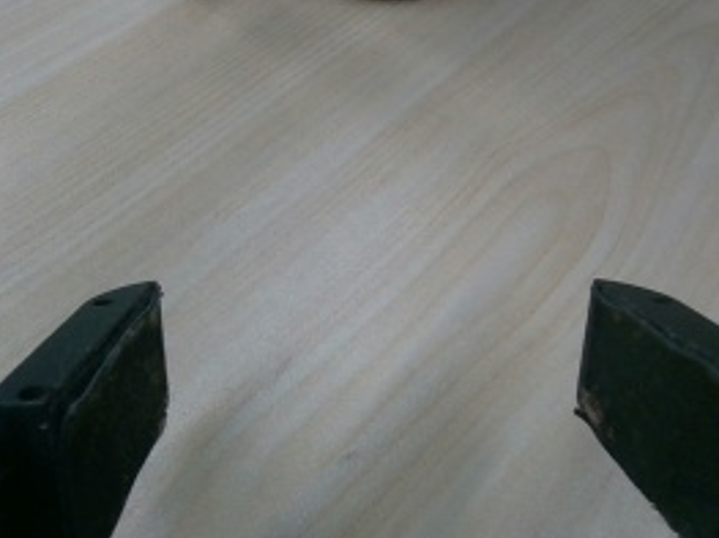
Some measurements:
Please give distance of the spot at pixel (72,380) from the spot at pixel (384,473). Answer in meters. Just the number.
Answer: 0.071
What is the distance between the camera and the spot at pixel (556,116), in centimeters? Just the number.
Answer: 17.4
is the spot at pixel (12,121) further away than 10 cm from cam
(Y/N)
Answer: Y
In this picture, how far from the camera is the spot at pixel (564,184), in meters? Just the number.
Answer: 0.161
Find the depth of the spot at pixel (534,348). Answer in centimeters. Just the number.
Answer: 13.5
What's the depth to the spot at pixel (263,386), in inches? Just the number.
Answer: 4.9
